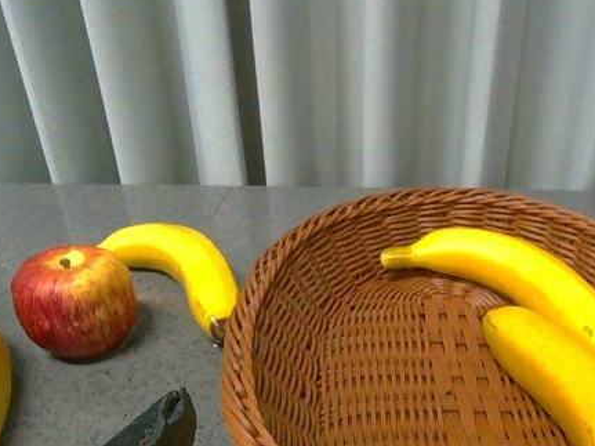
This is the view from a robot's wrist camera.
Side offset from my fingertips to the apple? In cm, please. left by 17.9 cm
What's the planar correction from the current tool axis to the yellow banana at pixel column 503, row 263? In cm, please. right by 9.4 cm, down by 11.5 cm
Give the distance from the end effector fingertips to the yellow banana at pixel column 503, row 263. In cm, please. approximately 30.2 cm
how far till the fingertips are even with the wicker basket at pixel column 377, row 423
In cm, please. approximately 14.2 cm
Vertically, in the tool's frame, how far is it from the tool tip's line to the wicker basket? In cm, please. down by 14.8 cm
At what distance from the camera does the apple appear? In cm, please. approximately 33.1 cm
